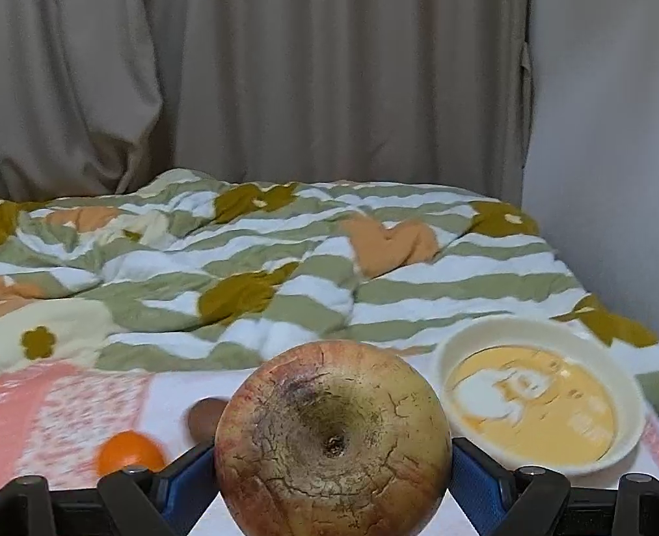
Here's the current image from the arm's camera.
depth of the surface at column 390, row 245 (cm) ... 102
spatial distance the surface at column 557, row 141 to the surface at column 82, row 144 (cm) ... 137
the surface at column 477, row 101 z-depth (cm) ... 145
